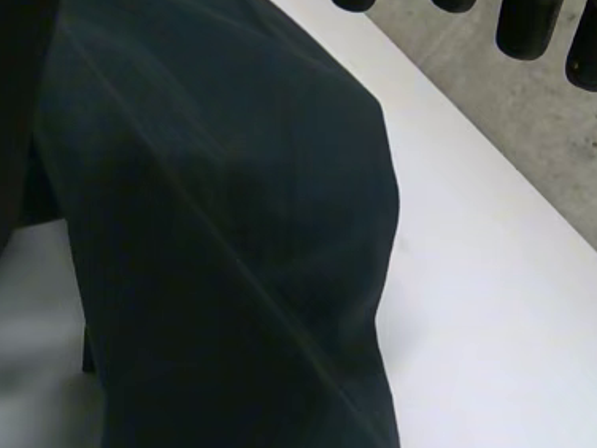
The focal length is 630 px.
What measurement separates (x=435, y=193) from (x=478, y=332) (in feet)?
0.495

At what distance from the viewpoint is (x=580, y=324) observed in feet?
1.628

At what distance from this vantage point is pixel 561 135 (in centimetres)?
66.4

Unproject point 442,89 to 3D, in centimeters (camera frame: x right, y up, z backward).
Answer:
(16.9, 15.8, -73.0)

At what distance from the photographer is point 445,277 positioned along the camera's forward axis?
411mm

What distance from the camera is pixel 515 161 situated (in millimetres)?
695

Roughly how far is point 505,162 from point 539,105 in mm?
71

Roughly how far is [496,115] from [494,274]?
0.298m

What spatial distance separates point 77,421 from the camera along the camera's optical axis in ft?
0.666

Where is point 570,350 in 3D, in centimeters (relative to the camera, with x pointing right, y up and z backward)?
(20.2, -9.4, -45.1)

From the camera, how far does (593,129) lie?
2.113 ft

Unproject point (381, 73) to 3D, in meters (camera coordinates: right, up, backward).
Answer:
(0.086, 0.155, -0.645)

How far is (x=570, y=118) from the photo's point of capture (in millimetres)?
655

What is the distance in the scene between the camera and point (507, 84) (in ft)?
2.254

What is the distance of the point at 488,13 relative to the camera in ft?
2.245
